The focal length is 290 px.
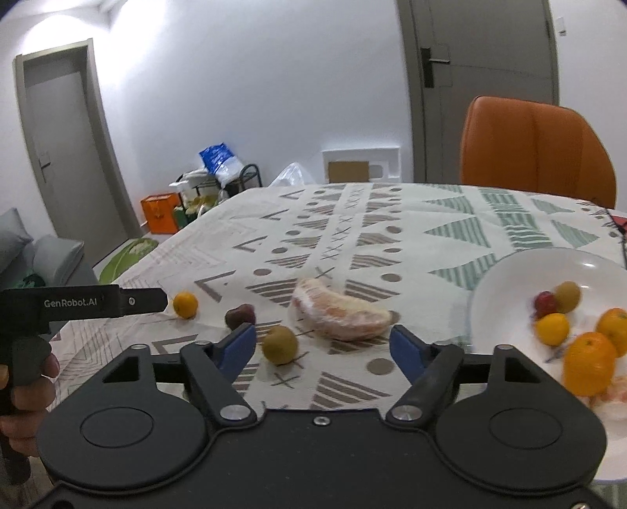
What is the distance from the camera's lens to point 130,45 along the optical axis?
5.060 ft

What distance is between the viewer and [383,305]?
232 millimetres

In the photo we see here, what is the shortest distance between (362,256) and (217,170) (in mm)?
1703

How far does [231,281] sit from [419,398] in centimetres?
25.1

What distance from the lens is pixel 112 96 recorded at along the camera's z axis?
1.79 meters

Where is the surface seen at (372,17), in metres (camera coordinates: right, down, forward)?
(0.273, -1.297, 1.151)

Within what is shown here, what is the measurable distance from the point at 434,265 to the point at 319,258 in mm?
114

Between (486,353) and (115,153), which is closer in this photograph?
(486,353)

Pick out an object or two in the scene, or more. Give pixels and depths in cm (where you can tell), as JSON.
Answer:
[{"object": "green-brown fruit", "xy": [280, 345], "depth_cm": 19.1}, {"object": "white plate", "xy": [505, 273], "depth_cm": 19.4}, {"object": "wrapped pomelo wedge", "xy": [341, 314], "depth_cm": 20.9}, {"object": "dark plum-like fruit", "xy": [239, 316]}]

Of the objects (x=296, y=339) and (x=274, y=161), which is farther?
(x=274, y=161)

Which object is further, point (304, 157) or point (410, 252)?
point (304, 157)

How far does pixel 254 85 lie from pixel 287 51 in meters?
0.32

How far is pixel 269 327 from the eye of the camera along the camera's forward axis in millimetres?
235

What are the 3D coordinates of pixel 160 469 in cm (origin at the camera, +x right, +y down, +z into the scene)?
(-2.8, 3.7, 3.5)

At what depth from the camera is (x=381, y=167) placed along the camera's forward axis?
63.23 inches

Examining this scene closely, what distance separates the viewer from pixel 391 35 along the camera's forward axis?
118.8 centimetres

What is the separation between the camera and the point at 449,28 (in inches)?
41.67

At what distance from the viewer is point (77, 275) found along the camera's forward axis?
42.47 inches
